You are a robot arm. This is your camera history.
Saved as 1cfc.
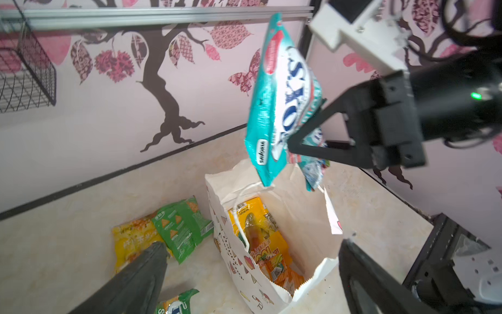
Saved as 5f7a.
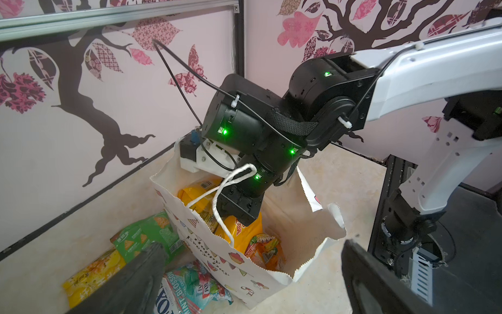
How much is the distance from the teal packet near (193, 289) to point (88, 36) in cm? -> About 60.4 centimeters
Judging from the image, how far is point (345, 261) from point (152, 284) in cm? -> About 9.4 centimeters
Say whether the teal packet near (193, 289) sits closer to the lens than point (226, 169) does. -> No
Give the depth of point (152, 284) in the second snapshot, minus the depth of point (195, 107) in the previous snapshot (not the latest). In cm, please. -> -60.6 centimeters
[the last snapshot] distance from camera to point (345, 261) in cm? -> About 8.9 centimeters
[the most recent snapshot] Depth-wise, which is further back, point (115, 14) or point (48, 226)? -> Point (48, 226)
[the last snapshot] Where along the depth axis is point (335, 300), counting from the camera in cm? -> About 40.2 centimeters
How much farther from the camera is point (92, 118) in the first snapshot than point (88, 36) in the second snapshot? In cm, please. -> 7.1 centimeters
